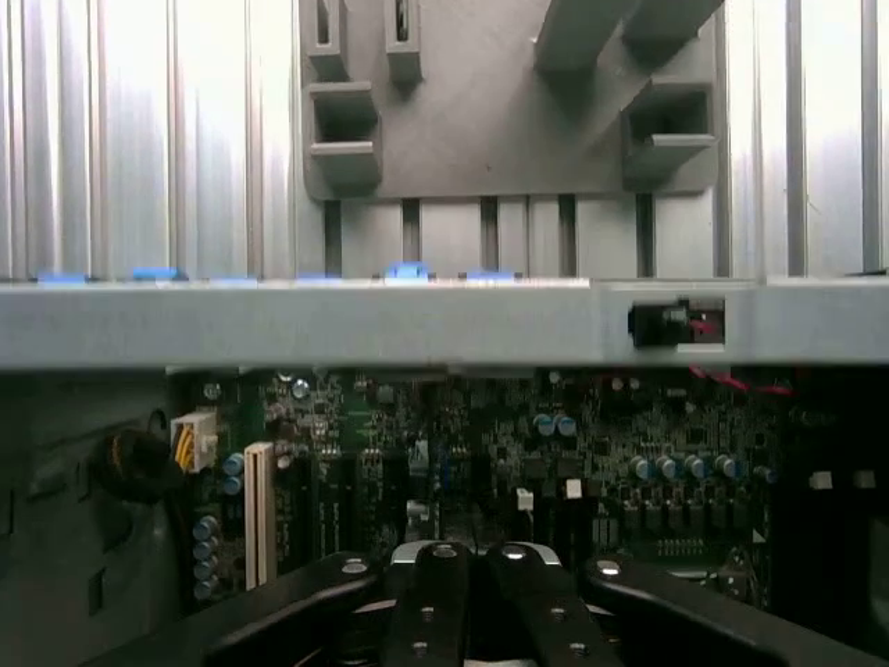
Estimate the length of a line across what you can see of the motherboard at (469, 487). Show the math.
True size ≈ 27.6 cm
Edges: (189, 488), (768, 487)
Size in pixels = √((768 - 189)² + (488 - 487)²) = 579 px
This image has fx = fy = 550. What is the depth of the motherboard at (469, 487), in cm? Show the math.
Depth = focal length × true size / size in pixels = 550 × 27.6 / 579 = 26.2 cm
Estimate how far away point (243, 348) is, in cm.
10.7
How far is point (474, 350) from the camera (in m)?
0.11
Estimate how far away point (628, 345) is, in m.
0.11
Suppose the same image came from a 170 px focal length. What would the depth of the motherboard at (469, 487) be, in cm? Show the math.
Depth = focal length × true size / size in pixels = 170 × 27.6 / 579 = 8.1 cm
